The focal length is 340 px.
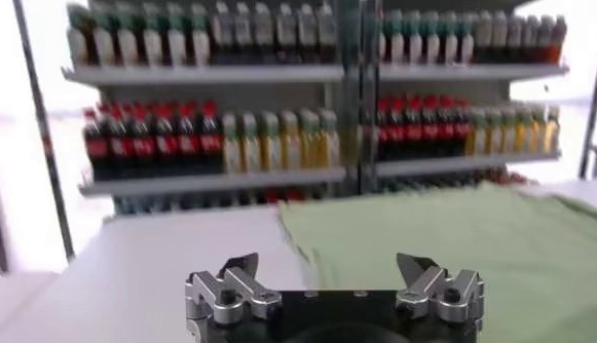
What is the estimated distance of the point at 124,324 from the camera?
1.013 feet

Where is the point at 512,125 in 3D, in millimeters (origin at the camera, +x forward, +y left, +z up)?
(1008, -658, 141)

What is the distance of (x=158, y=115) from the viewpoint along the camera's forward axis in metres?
0.867

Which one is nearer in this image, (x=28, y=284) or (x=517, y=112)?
(x=28, y=284)

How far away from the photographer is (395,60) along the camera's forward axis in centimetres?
91.9

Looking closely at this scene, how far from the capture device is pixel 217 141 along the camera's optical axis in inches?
34.19

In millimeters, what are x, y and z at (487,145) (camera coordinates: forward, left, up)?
(1017, -585, 81)

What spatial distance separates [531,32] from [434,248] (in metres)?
0.926

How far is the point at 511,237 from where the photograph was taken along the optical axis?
0.442 metres

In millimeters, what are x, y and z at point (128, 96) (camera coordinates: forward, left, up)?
(1010, 498, 222)

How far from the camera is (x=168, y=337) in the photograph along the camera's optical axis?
29.4 centimetres

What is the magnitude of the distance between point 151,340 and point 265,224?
226 millimetres

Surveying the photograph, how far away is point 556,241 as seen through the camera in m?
0.433

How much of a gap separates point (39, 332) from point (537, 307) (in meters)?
0.460

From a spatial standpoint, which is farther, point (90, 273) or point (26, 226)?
point (26, 226)

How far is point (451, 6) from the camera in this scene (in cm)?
111.2

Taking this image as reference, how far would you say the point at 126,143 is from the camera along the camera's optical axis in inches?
33.16

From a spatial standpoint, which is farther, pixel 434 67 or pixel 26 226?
pixel 26 226

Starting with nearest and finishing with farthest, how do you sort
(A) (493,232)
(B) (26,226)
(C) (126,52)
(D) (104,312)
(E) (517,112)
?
(D) (104,312) → (A) (493,232) → (C) (126,52) → (E) (517,112) → (B) (26,226)

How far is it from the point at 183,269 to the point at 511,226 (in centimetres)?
45.2

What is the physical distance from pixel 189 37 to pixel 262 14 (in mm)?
189

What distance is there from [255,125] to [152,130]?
0.837ft

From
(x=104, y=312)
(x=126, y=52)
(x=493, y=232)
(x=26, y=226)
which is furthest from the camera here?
(x=26, y=226)
